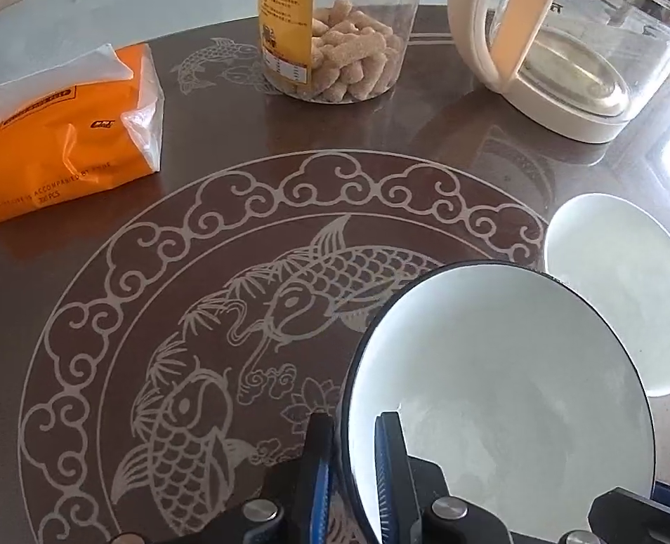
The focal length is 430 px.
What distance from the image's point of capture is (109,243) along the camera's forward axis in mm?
234

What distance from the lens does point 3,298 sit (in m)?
0.213

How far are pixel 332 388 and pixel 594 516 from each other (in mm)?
134

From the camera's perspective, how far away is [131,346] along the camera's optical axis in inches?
8.15

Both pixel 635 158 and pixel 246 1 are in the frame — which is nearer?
pixel 635 158

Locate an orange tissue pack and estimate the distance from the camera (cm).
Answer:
(59, 156), 21.8 cm

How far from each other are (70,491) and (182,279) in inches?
5.13

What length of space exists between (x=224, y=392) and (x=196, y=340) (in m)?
0.031

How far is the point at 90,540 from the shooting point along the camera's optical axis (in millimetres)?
159

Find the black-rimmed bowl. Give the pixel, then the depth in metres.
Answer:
(501, 395), 0.132 metres

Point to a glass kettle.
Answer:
(579, 23)

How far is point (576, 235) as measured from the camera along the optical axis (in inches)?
8.06

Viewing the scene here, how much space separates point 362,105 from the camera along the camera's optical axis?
29.6cm

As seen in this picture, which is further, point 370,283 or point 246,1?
point 246,1

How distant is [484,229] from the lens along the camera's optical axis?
254mm

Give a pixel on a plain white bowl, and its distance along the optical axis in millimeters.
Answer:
(628, 297), 213 millimeters

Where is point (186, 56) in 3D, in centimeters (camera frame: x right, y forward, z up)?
(-12.5, 31.7, 18.3)

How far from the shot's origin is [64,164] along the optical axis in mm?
222

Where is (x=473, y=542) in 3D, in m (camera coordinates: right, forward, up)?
(0.024, 0.061, -0.046)

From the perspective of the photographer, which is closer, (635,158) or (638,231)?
(638,231)

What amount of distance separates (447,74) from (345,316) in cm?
23.1
